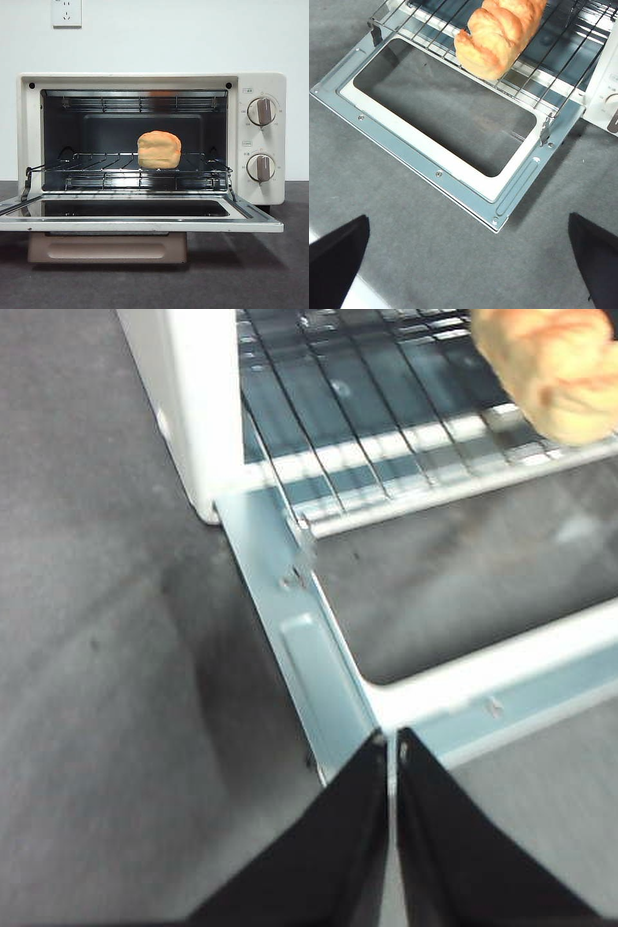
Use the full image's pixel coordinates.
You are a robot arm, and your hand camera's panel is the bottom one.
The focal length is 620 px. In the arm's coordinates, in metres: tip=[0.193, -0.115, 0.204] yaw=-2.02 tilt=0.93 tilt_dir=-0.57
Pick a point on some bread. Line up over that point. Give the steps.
Bread: at (558, 353)
Where the gripper would land: (332, 886)
Offset right in the picture ≈ 0.091 m
Offset up in the picture ≈ 0.224 m
Picture right, in the arm's axes = (cos(yaw), sin(yaw)) = (cos(-2.02), sin(-2.02)) = (-0.434, -0.901)
Picture up, in the arm's axes = (-sin(yaw), cos(yaw)) = (0.901, -0.434)
Move = offset right × picture right + offset up × picture up = 0.091 × (-0.434, -0.901) + 0.224 × (0.901, -0.434) = (0.162, -0.179) m
New position = tip + move = (0.193, -0.115) + (0.162, -0.179) = (0.355, -0.294) m
Length of the move = √(0.162² + (-0.179)²) = 0.241 m
Lined up to begin with (within 0.02 m)? 0.241 ≥ 0.02, so no
